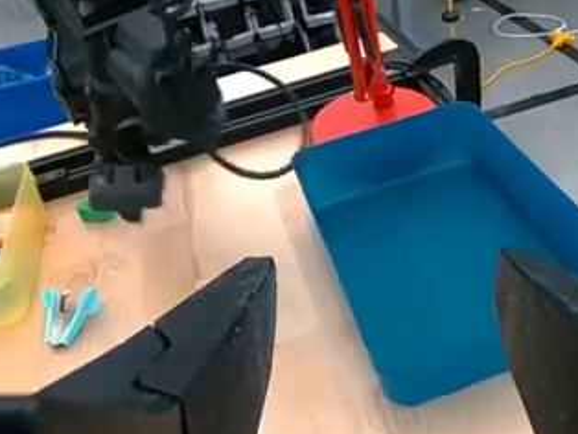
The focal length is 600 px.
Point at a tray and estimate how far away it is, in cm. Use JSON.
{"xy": [427, 194], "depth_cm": 58.7}
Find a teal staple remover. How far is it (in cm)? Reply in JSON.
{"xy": [63, 322], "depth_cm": 52.1}
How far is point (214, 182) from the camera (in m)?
0.67
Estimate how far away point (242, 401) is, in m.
0.08
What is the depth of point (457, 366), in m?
0.40
